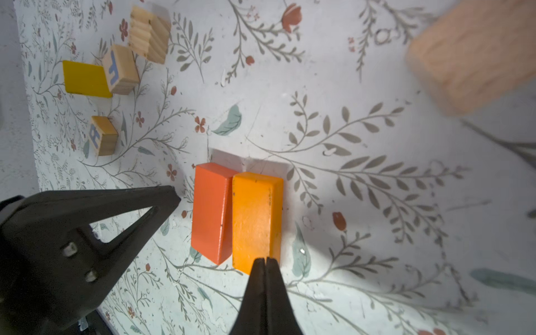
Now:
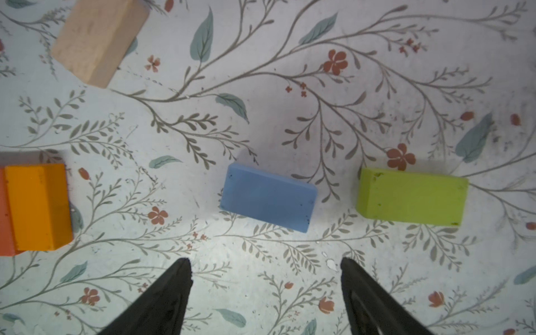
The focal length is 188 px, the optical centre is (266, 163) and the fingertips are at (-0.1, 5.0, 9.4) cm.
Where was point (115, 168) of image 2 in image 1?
[395, 241]
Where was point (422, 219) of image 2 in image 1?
out of view
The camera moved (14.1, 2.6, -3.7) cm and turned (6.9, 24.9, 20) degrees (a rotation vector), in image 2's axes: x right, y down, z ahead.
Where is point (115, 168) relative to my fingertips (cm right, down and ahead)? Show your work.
In image 1: (395, 241)
Lens distortion: small
With the camera's turn undone = (395, 241) rotated by (-6.9, -24.9, -20) degrees = (320, 221)
Parallax in x = 320 − 115 = 205 px
Pixels from centre = 320 − 266 = 54 px
Depth = (focal length × move right − pixels from centre × move ahead) ÷ parallax = (188 × 14.1 − 54 × (-3.7)) ÷ 205 = (2650.8 − (-199.8)) ÷ 205 = 2850.6 ÷ 205 = 13.9 cm
Right of the camera = (x − centre x) × depth ÷ focal length = (115 − 266) × 13.9 ÷ 188 = -11.2 cm
Down from the camera = (y − centre y) × depth ÷ focal length = (168 − 163) × 13.9 ÷ 188 = 0.4 cm
From the fingertips = (right, down, depth) − fingertips = (-11.2, 0.4, 13.9) − (-0.1, 5.0, 9.4) = (-11.1, -4.6, 4.5) cm
Between the fingers? no
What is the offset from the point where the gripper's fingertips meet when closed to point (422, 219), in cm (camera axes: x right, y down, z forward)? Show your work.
In image 1: out of view, so can't triangulate
Depth ≈ 12.0 cm
Right of the camera ≈ 10.1 cm
Down from the camera ≈ 3.4 cm
From the fingertips = (right, down, depth) − fingertips = (10.1, 3.4, 12.0) − (-0.1, 5.0, 9.4) = (10.2, -1.6, 2.6) cm
Between the fingers? no
